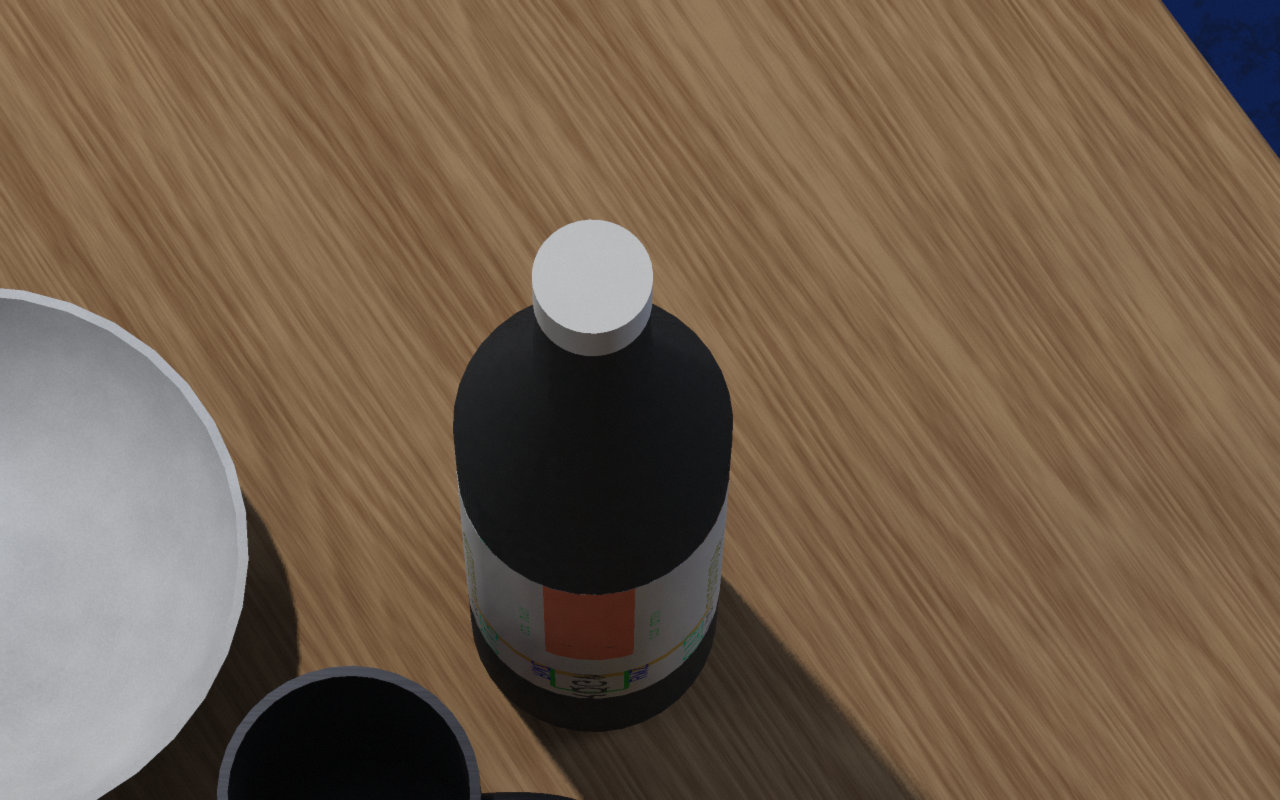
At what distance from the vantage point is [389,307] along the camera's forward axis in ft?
4.813

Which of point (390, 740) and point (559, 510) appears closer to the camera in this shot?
point (559, 510)

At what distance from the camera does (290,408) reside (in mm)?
1456

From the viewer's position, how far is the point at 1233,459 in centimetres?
145.3

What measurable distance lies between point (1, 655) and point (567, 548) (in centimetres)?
25.5

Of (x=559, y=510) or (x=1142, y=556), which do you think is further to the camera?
(x=1142, y=556)

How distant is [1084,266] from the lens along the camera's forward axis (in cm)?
147.3

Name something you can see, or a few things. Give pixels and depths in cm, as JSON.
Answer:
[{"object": "bottle", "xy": [593, 489], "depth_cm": 122.6}]

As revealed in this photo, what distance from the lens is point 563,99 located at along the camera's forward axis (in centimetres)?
149.0

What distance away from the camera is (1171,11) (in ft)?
7.946

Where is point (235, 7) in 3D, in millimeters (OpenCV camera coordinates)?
(-130, -127, 1499)

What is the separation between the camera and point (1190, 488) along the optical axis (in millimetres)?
1450

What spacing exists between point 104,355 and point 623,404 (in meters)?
0.274

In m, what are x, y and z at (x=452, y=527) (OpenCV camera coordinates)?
(-0.058, 0.040, 1.444)

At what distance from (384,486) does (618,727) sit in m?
0.107

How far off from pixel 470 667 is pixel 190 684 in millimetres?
91

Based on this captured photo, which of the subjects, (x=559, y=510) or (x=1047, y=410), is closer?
(x=559, y=510)

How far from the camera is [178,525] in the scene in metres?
1.424
